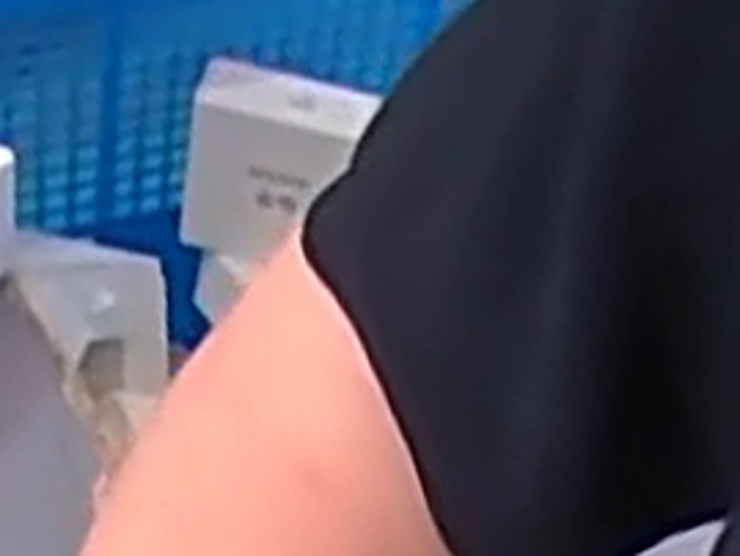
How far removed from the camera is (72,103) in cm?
103.7

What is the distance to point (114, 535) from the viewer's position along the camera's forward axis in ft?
1.203

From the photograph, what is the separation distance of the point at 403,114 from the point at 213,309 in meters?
0.744

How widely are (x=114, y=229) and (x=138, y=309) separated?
9.7 cm

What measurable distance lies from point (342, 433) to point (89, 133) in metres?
0.713

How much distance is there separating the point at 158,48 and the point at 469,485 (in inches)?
28.14

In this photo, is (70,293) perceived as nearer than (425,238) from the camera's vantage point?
No

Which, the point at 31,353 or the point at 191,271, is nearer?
the point at 31,353

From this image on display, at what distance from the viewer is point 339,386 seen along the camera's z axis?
0.367 meters

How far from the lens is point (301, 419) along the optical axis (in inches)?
14.44

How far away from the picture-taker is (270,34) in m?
1.061

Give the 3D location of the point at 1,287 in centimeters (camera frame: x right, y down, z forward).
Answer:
(-8.5, 0.2, 50.0)

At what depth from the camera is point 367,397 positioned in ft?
1.193

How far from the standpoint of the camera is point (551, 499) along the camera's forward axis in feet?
1.125

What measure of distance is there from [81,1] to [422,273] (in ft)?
2.171

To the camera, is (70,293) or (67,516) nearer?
(67,516)

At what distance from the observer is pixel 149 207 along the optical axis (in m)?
1.111

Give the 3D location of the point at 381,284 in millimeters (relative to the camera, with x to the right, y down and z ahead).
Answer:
(2, 1, 366)

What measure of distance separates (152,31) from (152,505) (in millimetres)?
676

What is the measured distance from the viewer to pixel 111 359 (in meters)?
1.018

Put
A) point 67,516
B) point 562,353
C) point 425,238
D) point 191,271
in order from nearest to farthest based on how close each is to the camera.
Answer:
point 562,353 < point 425,238 < point 67,516 < point 191,271

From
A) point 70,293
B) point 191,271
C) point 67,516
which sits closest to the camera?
point 67,516

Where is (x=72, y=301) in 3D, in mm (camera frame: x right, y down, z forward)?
(-136, 11, 993)
